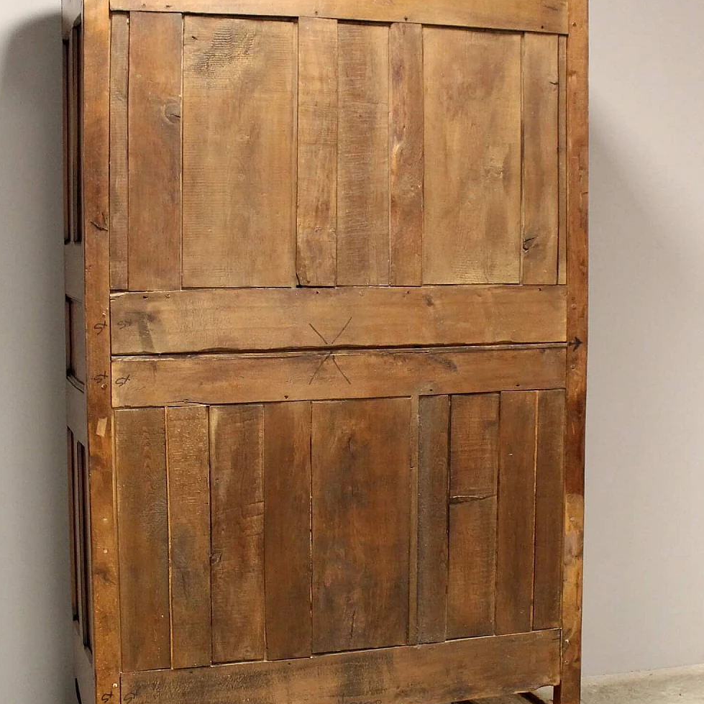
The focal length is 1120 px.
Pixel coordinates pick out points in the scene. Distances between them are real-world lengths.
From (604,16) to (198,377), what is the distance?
1.65 metres

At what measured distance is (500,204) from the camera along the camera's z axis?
8.24 ft

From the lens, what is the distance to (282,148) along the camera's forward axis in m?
2.35

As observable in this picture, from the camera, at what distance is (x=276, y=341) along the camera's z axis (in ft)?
7.77

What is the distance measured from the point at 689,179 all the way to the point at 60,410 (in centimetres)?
190

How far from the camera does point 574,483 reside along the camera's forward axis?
2.63 meters

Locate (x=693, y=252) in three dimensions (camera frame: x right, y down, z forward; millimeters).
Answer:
(1002, -291, 3315)

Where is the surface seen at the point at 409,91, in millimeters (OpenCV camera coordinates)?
(123, -559, 2416)

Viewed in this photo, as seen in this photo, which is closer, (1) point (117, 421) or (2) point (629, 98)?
(1) point (117, 421)

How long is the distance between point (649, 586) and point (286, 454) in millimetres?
1491

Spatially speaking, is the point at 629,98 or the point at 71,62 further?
the point at 629,98

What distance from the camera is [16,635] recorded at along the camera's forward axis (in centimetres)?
284

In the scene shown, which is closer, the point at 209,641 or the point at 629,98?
the point at 209,641

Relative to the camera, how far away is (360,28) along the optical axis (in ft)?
7.80

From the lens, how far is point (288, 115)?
2344mm

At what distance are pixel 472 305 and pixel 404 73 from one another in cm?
53

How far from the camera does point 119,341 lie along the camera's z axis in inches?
89.7

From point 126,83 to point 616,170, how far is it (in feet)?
5.09

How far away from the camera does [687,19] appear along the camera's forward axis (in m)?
3.24

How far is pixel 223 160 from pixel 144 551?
0.83 m

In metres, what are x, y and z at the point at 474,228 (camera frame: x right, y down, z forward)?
(0.27, -0.27, 2.50)
